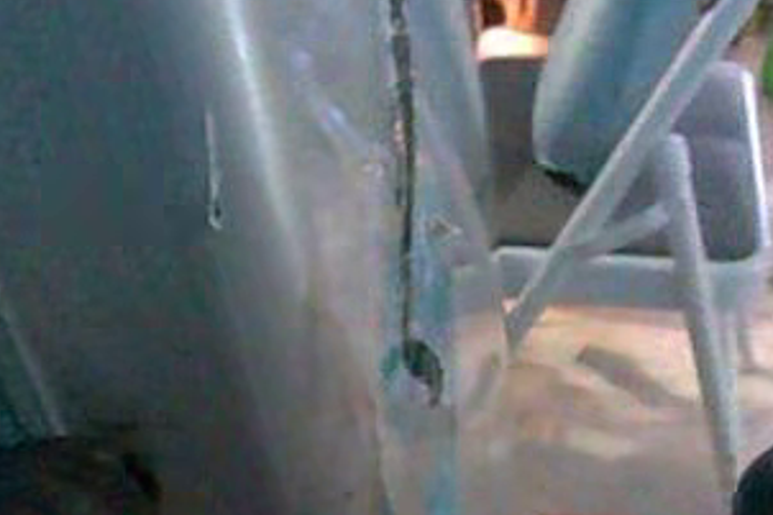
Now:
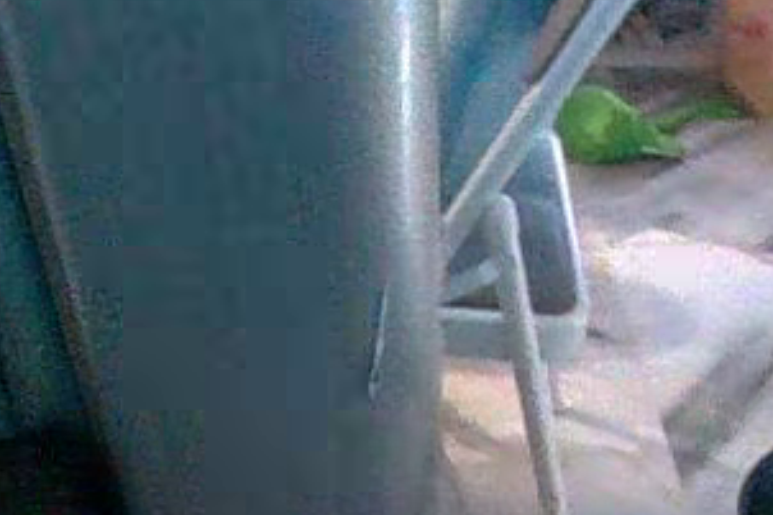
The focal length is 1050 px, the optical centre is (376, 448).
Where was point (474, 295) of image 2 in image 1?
[642, 242]
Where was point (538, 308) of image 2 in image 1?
[714, 255]
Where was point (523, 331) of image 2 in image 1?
[694, 278]
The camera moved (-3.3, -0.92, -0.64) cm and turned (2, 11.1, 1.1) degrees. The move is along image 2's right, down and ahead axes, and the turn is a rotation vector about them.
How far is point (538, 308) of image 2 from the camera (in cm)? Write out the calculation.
In image 1: (714, 255)
Lens distortion: small
Without the rotation = (714, 255) rotated by (-2, -11.1, -1.1) degrees = (496, 296)
Shift in x = 496 − 538 = -42 px
Pixels from centre = 496 − 376 = 120 px
Depth = (focal length × move right − pixels from centre × move ahead) / shift = (1050 × (-3.3) − 120 × (-0.64)) / (-42) = (-3465 − (-76.8)) / (-42) = -3388.2 / (-42) = 80.7 cm
